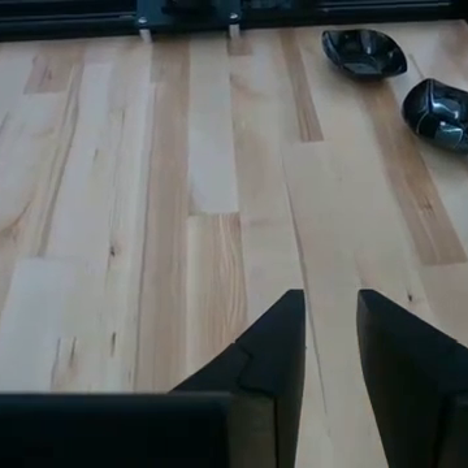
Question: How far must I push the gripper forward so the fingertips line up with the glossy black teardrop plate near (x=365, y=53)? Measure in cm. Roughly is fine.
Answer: 42 centimetres along the approach axis.

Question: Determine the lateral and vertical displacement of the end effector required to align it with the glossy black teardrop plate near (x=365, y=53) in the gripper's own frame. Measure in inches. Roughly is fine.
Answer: Go 3 inches to the right and 4 inches up.

